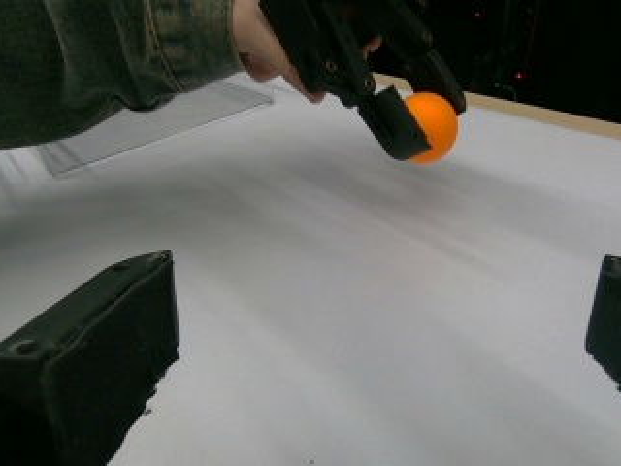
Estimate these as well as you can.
1. Compute the depth of pixel (303, 140) in camera coordinates. Tell me briefly.
The camera depth at pixel (303, 140) is 0.422 meters.
2. distance from pixel (63, 179) to pixel (618, 200)? Tell me briefly.
Pixel (63, 179) and pixel (618, 200) are 0.459 meters apart.
3. Distance of pixel (313, 331) from camera < 0.1 meters? Write 1 for yes and 0 for no.
0
4. need distance pixel (303, 140) to pixel (313, 331)
Tell me briefly.
The straight-line distance between pixel (303, 140) and pixel (313, 331) is 0.246 meters.
5. Can you tell how far pixel (109, 65) is from the camera? Answer in a sentence.
From where the picture was taken, pixel (109, 65) is about 0.277 meters away.
6. Pixel (63, 179) is how far from the camera? Tell me briefly.
Pixel (63, 179) is at a depth of 0.395 meters.
